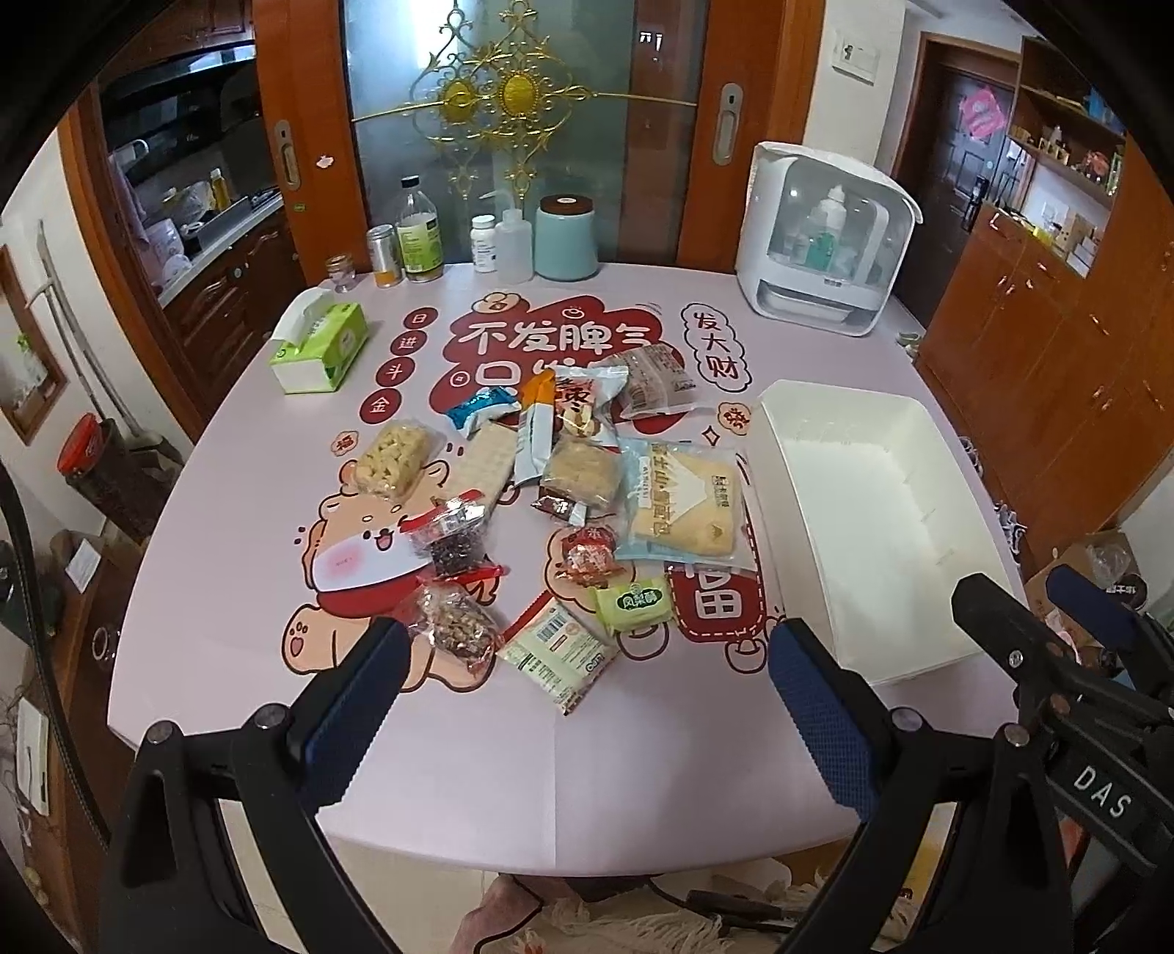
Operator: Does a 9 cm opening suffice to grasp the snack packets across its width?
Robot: Yes.
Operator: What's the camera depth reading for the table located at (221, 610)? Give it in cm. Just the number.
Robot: 34.6
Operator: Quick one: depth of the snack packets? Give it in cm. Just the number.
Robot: 40.0
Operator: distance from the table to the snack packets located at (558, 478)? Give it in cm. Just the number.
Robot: 38.3
